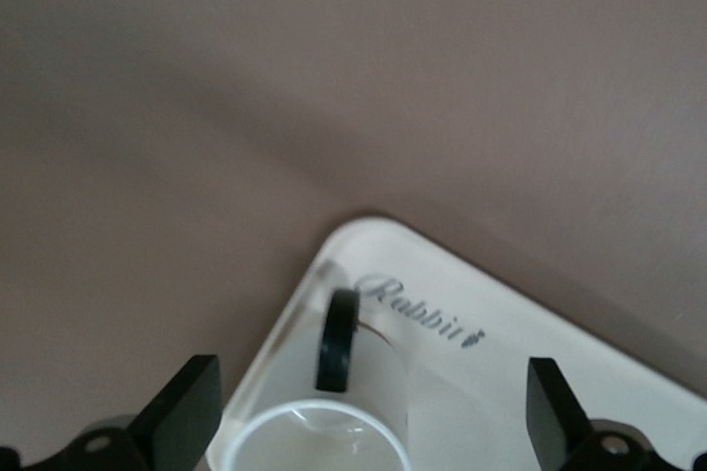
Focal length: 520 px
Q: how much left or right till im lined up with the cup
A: 0.043 m left.
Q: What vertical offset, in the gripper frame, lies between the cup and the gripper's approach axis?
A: 0.114 m down.
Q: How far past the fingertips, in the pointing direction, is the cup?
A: 0.158 m.
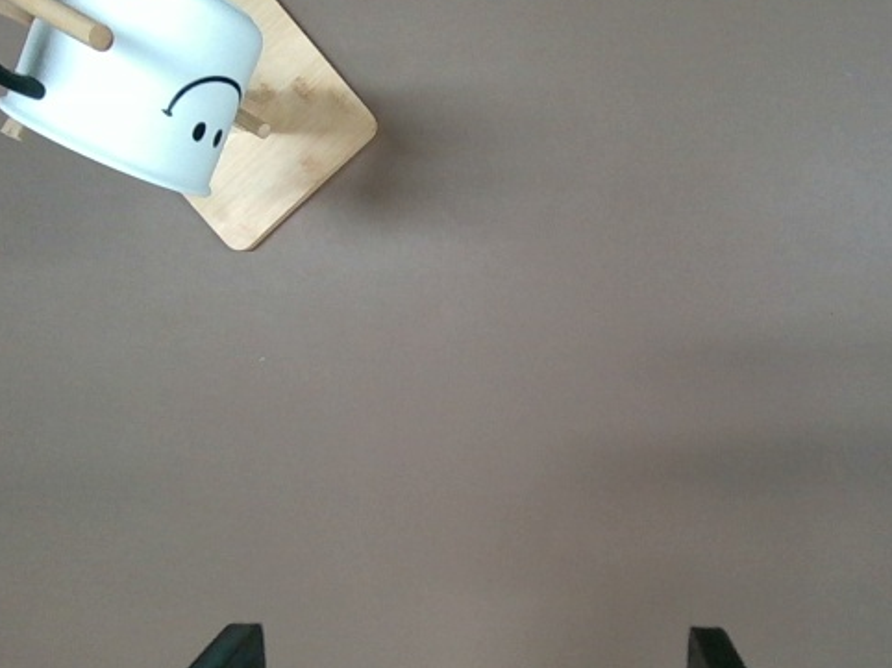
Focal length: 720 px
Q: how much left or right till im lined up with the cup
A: 0.154 m left.
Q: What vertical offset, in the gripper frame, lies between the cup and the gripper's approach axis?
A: 0.174 m up.
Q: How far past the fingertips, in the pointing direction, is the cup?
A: 0.164 m.
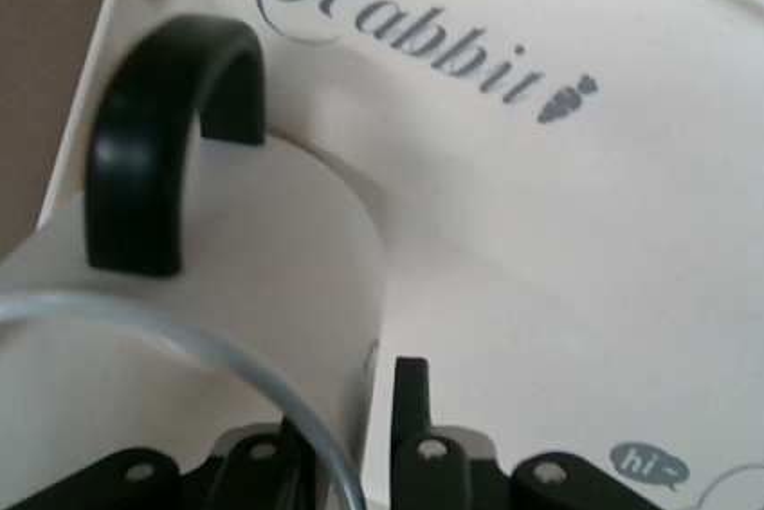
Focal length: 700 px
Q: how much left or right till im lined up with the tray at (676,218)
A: 0.083 m right.
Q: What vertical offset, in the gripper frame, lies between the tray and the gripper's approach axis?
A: 0.044 m up.
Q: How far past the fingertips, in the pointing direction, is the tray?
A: 0.028 m.
